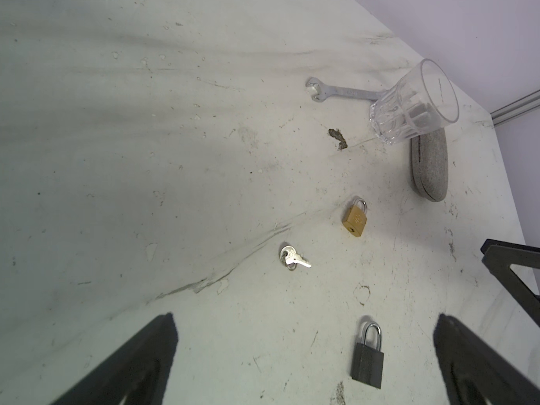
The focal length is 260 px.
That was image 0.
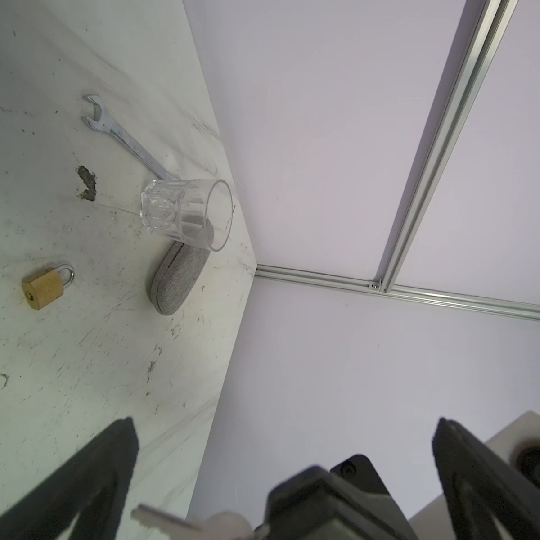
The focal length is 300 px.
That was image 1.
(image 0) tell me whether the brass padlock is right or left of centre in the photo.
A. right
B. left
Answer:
A.
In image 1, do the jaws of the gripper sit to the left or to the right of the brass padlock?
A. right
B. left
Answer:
A.
